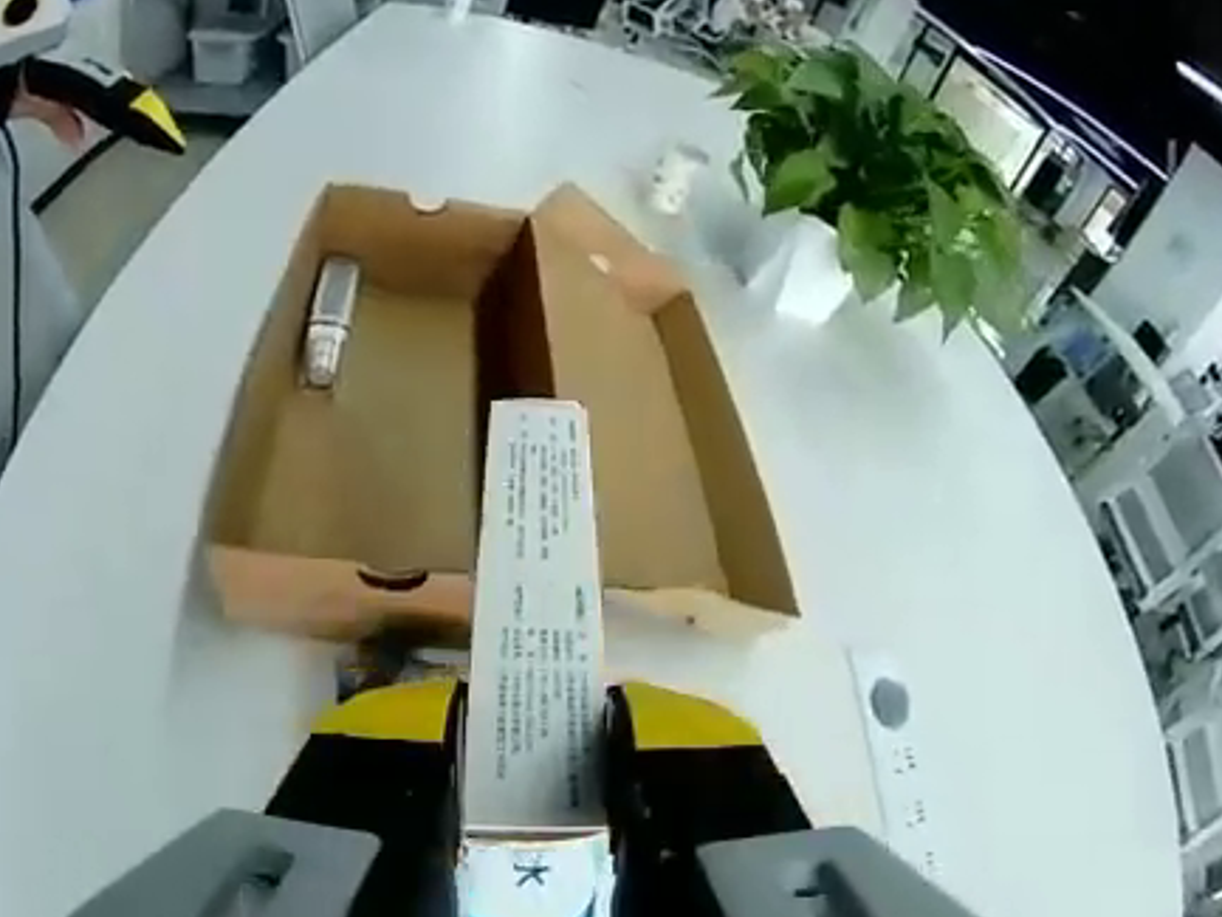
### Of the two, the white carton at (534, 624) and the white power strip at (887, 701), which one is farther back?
The white power strip, by depth.

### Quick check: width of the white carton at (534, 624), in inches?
Somewhere near 1.0 in.

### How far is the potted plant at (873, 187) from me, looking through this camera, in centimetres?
The depth is 47.1 cm.

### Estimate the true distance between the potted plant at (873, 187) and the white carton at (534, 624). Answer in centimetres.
About 53.9 cm.

